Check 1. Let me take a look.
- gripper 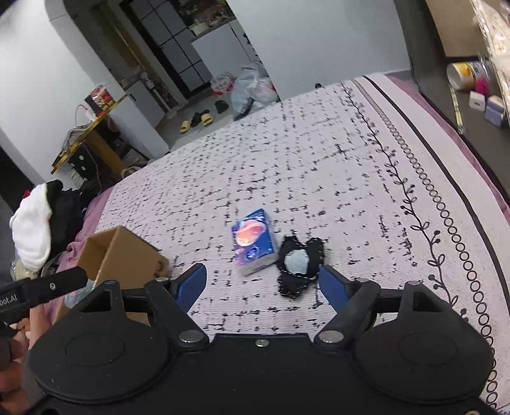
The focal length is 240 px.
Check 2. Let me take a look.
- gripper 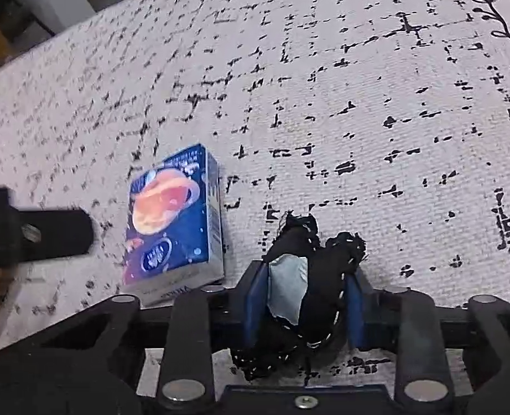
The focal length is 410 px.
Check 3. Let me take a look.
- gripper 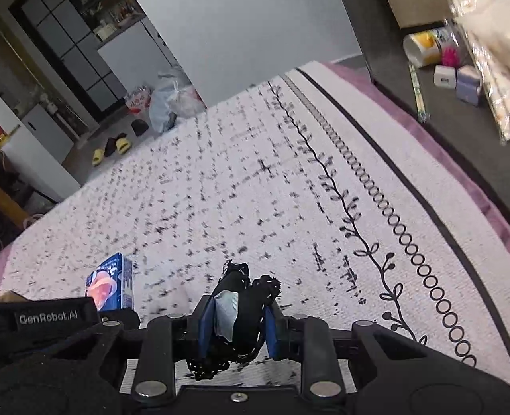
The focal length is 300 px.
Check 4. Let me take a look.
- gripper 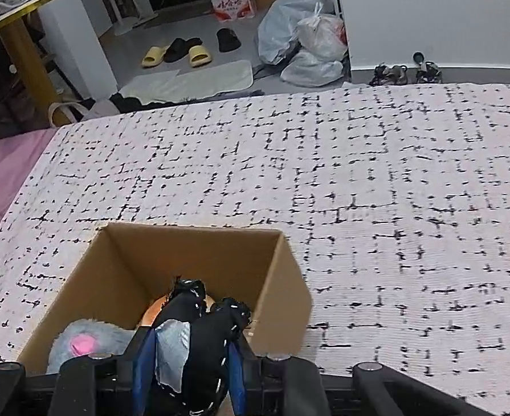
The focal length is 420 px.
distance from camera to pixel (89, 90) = 72 inches
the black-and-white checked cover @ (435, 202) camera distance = 17 inches
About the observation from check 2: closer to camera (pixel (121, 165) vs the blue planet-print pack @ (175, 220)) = the blue planet-print pack @ (175, 220)
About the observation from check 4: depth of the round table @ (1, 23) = 28 inches
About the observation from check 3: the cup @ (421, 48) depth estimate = 16 inches
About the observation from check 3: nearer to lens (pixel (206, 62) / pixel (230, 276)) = pixel (230, 276)
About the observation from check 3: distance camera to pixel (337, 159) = 12 inches
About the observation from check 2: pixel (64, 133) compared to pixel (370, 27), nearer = pixel (370, 27)
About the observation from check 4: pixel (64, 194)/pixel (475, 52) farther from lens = pixel (475, 52)
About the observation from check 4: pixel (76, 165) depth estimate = 25 inches
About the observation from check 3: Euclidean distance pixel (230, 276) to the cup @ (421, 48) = 20 inches
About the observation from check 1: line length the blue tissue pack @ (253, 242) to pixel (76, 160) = 68 inches
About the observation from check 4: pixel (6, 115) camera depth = 53 inches
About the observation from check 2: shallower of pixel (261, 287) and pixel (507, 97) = pixel (261, 287)
